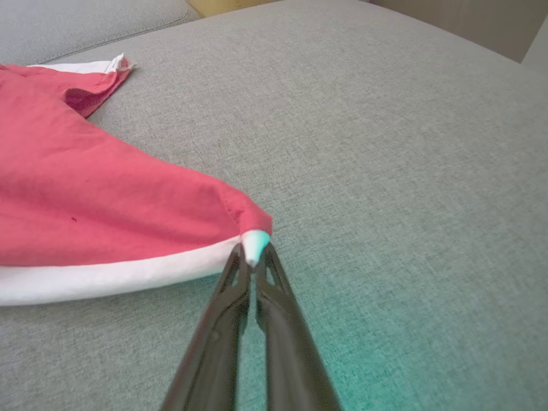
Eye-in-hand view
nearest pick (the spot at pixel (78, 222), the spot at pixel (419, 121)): The spot at pixel (78, 222).
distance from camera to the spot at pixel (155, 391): 9.7 centimetres.
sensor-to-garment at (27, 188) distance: 12.3 centimetres.
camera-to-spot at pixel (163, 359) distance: 10.4 centimetres.
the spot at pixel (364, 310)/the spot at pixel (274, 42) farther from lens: The spot at pixel (274, 42).
